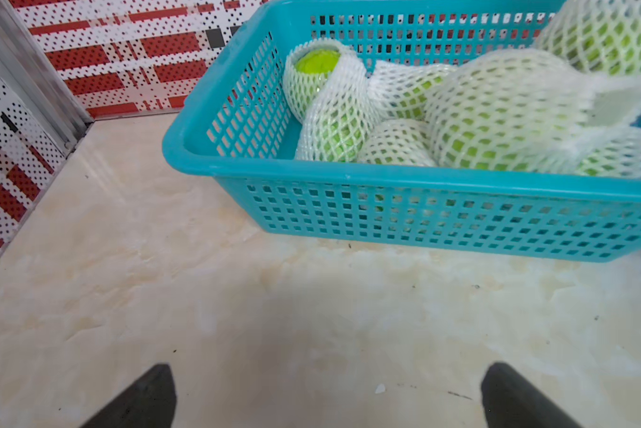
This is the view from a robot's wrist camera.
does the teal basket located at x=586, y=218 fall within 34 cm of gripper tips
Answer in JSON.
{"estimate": true}
